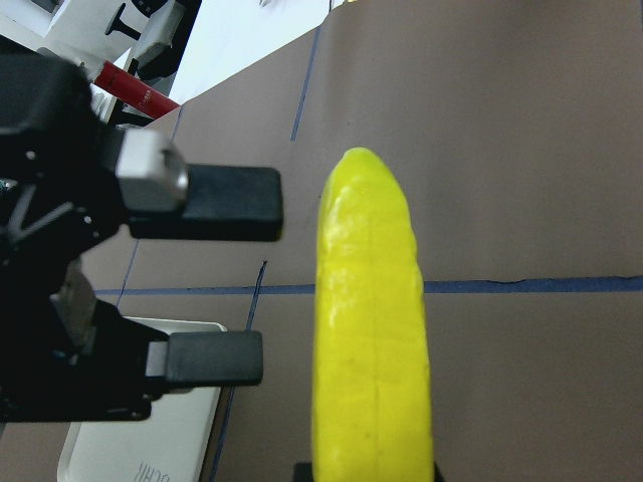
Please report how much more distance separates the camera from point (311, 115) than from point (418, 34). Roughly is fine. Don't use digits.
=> nine centimetres
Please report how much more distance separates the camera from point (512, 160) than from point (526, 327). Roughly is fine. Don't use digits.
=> five centimetres
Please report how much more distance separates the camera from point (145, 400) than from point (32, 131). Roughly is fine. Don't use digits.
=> ten centimetres
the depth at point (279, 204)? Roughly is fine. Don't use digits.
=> seventeen centimetres
